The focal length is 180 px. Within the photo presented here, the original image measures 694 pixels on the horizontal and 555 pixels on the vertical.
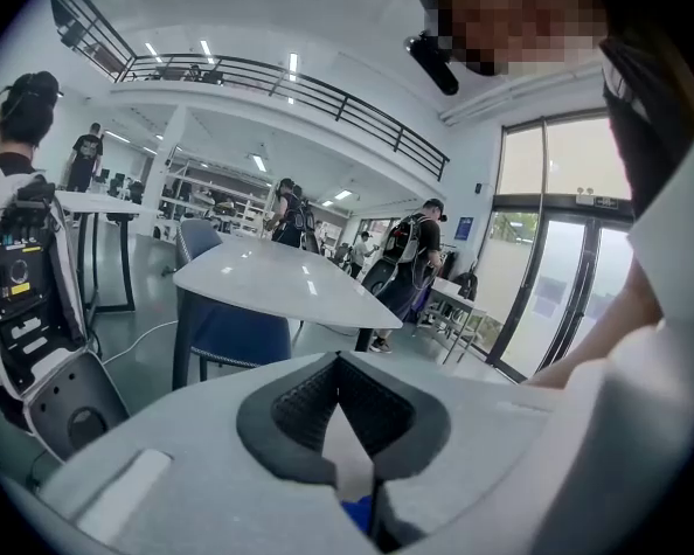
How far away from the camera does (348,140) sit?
2.572 metres

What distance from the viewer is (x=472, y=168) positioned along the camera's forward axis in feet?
9.349

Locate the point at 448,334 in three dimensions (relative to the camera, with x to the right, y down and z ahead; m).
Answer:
(1.810, 1.044, 2.875)

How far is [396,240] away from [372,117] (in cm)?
300.4

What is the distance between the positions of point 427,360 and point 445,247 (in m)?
2.214

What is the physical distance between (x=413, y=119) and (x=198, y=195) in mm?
4751

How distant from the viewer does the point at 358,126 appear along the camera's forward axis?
269.8 cm

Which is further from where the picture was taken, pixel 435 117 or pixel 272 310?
pixel 435 117

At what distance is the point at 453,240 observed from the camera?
10.070 ft

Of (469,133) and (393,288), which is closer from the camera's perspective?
(393,288)

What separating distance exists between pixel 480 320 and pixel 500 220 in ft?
6.773

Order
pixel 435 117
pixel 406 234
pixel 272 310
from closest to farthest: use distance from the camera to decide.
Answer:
pixel 272 310, pixel 406 234, pixel 435 117

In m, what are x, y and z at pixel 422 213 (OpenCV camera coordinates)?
(0.750, -0.629, 1.602)

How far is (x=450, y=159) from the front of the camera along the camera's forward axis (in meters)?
3.393

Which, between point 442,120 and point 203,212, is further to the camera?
point 442,120

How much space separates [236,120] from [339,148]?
195.6cm

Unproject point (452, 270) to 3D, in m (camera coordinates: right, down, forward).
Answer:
(1.780, -0.101, 2.724)

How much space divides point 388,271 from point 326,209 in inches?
157.55

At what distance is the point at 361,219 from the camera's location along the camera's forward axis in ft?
16.831

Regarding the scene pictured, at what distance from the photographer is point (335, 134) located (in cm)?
248.3

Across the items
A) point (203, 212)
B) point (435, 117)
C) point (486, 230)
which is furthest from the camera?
point (435, 117)

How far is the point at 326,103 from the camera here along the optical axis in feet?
7.852

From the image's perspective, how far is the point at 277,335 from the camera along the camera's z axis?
0.761m
